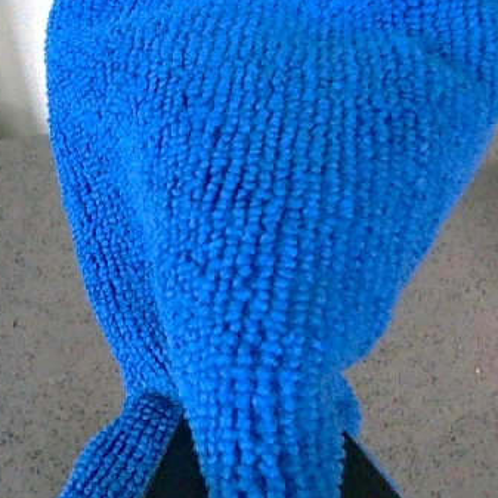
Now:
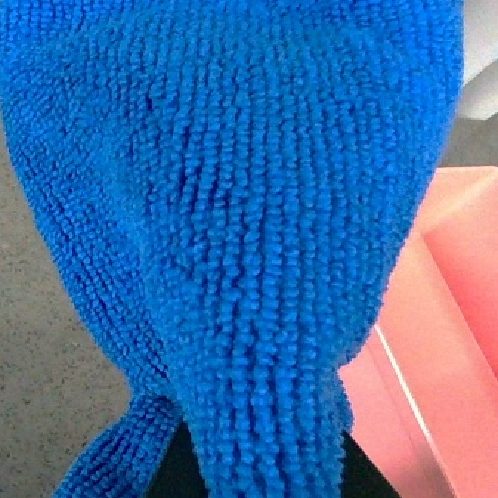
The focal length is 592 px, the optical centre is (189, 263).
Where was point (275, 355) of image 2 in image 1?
moved
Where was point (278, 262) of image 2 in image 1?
moved
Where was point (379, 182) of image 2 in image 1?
moved
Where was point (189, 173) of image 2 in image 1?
moved
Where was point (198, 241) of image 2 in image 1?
moved
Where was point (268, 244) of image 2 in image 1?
moved
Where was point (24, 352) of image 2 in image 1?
hidden
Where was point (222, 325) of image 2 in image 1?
moved
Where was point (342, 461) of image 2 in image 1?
on the gripper
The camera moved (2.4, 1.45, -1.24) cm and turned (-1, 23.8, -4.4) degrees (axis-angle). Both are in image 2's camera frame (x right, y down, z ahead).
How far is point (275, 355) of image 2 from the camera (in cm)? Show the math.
Same point in image 1: it moved, so can't triangulate
Estimated depth ≈ 6.8 cm
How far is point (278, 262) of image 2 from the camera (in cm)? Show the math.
Same point in image 1: it moved, so can't triangulate
Estimated depth ≈ 7.1 cm
